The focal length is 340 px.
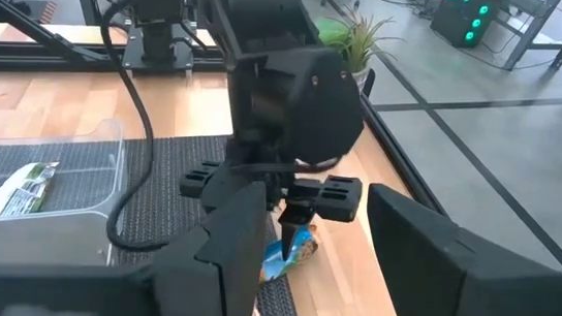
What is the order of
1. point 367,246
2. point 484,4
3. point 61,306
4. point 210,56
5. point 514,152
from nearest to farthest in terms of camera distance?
point 61,306 → point 367,246 → point 210,56 → point 514,152 → point 484,4

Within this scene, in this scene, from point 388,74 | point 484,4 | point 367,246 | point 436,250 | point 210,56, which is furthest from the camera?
point 484,4

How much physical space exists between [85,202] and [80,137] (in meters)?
0.124

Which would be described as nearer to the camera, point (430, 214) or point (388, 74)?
point (430, 214)

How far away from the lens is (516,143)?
6.960ft

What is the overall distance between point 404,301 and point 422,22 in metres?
3.977

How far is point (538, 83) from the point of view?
110.15 inches

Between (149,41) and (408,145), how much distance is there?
168.2cm

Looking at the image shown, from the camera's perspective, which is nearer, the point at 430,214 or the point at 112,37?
the point at 430,214

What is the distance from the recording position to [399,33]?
3.152m

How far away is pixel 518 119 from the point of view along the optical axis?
2.334 metres

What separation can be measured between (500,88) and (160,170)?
9.752 ft

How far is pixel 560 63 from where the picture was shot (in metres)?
3.114

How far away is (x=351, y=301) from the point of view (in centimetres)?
36.1

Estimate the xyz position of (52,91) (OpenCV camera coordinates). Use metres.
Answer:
(-0.376, -0.110, 0.544)

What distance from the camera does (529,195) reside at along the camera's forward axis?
177.8 centimetres

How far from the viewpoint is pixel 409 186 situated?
49.6 cm

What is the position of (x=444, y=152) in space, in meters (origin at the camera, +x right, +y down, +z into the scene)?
(0.965, -0.035, 1.947)

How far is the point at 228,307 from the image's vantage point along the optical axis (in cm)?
6.7

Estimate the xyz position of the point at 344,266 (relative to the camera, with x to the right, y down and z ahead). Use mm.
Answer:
(74, 126, 390)

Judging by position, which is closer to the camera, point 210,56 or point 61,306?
point 61,306

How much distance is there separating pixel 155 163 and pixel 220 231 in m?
0.425

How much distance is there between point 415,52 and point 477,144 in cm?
121.7
